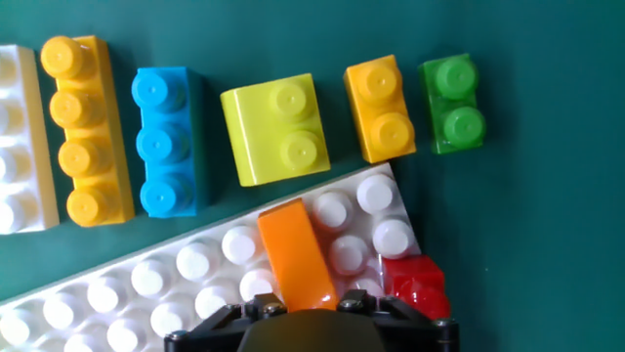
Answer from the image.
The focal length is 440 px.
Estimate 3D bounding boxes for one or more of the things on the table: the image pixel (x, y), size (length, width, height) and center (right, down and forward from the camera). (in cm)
- blue toy brick: [172, 149], [9.1, 3.3, 5.6], [-9.0, -2.2, 29.8] cm
- yellow toy brick: [378, 106], [6.2, 3.4, 5.6], [4.3, -4.3, 29.4] cm
- yellow toy brick: [275, 130], [6.2, 6.0, 5.9], [-2.4, -3.0, 29.5] cm
- lime green toy brick: [448, 85], [6.2, 3.1, 3.7], [9.4, -4.8, 30.3] cm
- yellow toy brick: [84, 104], [12.6, 3.3, 3.9], [-15.1, -2.9, 30.6] cm

